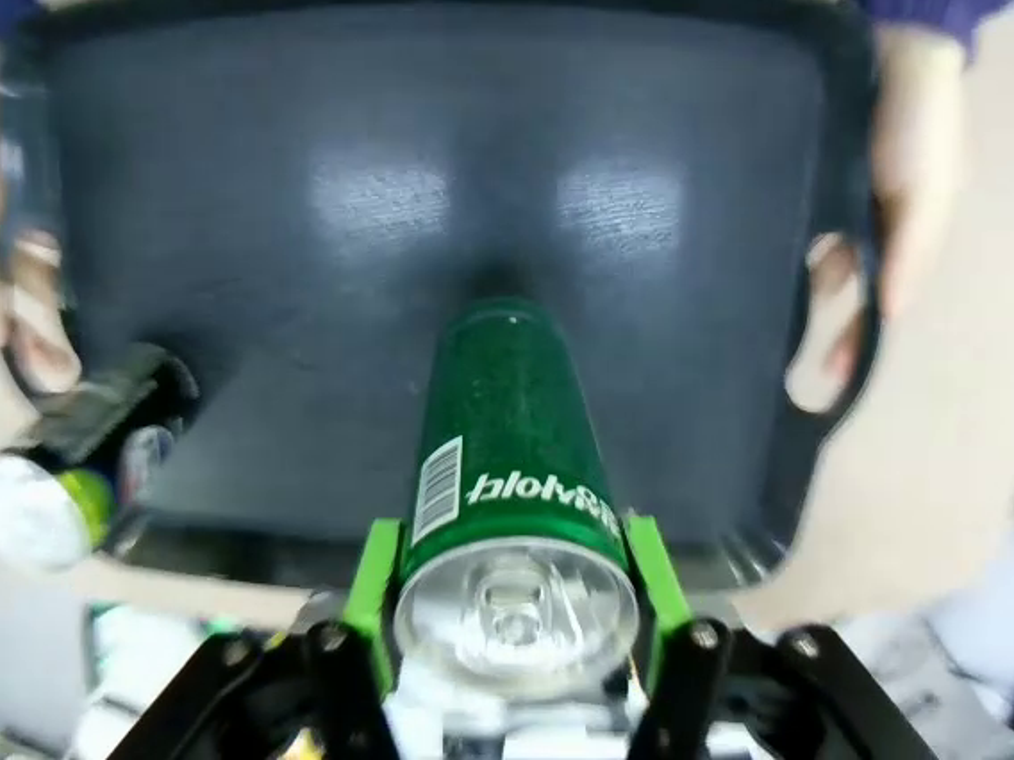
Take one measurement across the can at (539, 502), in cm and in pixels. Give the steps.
Actual span ~ 4.1 cm
Opposite edges: (417, 489), (612, 510)
Apparent span = sqrt((612 - 417)**2 + (510 - 489)**2) = 196 px
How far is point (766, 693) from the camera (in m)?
0.088
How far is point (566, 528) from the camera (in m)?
0.112
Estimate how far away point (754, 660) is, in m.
0.093
